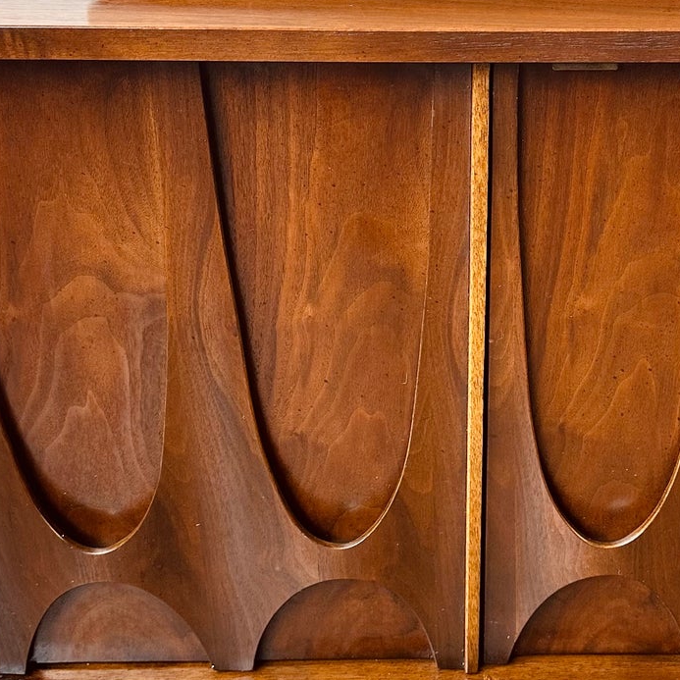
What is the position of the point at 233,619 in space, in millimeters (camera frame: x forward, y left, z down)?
(1297, 98, 261)

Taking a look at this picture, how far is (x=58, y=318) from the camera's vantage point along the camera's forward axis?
117 cm

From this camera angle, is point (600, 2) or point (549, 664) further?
point (549, 664)

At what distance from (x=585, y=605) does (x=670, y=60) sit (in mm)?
557

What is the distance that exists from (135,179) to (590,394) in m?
0.43

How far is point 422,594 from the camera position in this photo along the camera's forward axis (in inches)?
50.2

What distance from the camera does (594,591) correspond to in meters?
1.28

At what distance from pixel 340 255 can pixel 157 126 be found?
0.18 metres

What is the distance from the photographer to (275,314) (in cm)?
116

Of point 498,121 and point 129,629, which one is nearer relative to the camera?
point 498,121

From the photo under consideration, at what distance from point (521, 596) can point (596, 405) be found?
0.21 meters

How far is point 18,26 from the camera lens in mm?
1001

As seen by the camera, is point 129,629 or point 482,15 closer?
point 482,15

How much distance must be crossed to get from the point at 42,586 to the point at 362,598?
0.29m

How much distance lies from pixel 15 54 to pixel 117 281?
8.6 inches

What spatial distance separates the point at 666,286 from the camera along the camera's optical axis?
3.67ft

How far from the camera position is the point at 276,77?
1.05m

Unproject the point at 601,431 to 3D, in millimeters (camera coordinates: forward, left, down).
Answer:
(1191, -233, 82)

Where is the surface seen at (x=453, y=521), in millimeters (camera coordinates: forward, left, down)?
(1236, -105, 165)

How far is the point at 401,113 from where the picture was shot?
1.06 m

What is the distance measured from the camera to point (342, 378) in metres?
1.18
